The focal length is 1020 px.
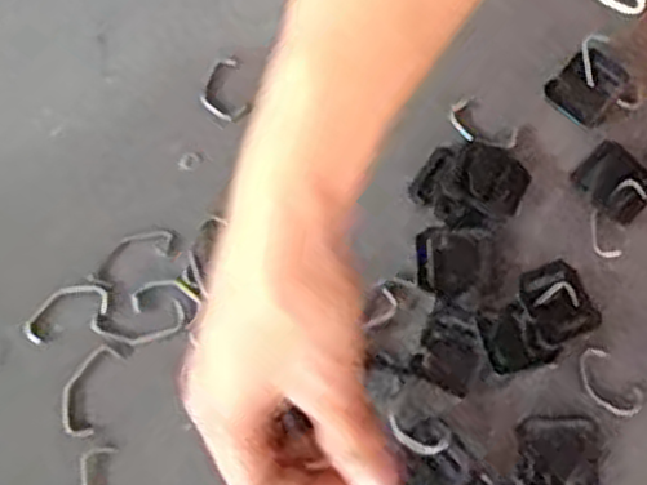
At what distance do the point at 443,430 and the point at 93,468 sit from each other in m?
0.14

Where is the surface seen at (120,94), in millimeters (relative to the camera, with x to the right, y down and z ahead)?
(-93, -69, 484)

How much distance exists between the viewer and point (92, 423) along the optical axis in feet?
1.44

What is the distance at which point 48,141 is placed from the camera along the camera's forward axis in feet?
1.58

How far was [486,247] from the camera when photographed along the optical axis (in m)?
0.45

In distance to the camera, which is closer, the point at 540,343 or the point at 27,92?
the point at 540,343

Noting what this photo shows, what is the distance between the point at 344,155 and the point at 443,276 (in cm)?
13.5

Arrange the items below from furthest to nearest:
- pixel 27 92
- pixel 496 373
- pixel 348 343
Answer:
1. pixel 27 92
2. pixel 496 373
3. pixel 348 343

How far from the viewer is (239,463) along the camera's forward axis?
365mm

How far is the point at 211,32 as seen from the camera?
487 millimetres

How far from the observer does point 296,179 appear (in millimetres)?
320

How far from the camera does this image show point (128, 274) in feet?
1.50

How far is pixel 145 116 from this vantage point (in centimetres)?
48.0

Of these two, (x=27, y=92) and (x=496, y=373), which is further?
(x=27, y=92)

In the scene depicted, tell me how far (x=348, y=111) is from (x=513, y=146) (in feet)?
0.53

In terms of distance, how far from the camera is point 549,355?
427mm

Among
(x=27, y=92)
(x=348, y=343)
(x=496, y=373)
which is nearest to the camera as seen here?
(x=348, y=343)

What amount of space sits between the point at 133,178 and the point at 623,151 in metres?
0.22

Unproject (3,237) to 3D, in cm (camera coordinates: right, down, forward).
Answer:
(-14.0, -0.3, 47.0)

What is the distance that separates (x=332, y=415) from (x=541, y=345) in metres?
0.12

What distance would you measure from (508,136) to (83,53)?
8.01 inches

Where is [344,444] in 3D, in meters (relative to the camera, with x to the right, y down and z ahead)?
(0.008, 0.069, 0.357)

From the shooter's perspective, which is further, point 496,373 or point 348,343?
point 496,373
